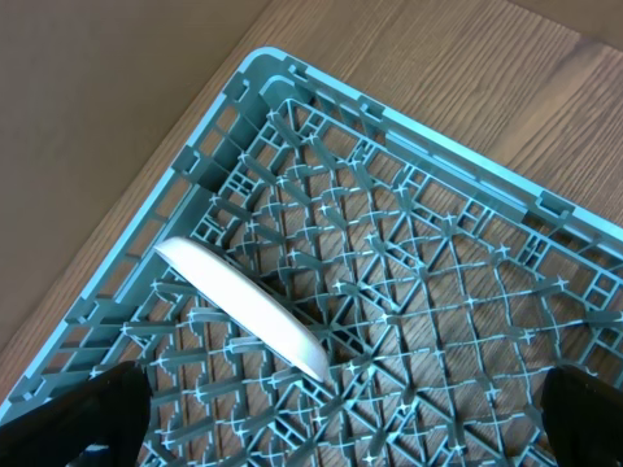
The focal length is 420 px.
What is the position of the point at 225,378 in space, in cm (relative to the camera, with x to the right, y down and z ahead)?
(-9.6, 16.4, 48.5)

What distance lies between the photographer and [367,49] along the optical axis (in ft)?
1.718

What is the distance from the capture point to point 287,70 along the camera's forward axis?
461 millimetres

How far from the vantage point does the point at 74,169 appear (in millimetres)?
509

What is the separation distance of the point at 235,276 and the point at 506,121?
35.0 centimetres

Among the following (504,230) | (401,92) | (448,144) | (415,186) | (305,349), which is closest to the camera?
(305,349)

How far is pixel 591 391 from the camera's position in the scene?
74mm

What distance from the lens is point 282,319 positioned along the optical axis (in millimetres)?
300

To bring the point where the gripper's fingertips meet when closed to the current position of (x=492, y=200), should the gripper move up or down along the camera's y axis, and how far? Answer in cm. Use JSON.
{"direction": "up", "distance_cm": 6.8}

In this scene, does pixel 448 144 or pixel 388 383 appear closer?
pixel 448 144

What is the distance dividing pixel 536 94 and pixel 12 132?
0.548 metres

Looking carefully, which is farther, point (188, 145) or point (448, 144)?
point (188, 145)

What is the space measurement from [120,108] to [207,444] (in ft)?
1.296

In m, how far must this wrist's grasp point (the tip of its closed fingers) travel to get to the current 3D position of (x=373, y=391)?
0.366

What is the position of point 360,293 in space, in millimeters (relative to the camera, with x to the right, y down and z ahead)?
(54, 66, 457)

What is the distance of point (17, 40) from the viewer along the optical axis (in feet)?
1.281

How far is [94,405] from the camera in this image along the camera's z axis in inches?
3.07

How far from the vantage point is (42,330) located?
57.4 centimetres

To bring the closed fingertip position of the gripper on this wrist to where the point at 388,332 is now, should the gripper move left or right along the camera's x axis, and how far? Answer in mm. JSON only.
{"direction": "right", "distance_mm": 75}

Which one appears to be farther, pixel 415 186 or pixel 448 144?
pixel 415 186

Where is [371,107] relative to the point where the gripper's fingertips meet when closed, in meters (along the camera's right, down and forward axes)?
(0.052, -0.158, 0.313)

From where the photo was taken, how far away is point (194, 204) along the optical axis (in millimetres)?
497

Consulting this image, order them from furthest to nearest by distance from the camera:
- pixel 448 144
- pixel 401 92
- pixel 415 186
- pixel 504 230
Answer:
pixel 401 92
pixel 415 186
pixel 504 230
pixel 448 144

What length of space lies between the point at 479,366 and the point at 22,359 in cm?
56.6

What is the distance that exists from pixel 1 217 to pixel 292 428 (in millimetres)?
385

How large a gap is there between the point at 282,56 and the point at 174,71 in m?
0.165

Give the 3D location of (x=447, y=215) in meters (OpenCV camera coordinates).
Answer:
(0.147, -0.019, 0.445)
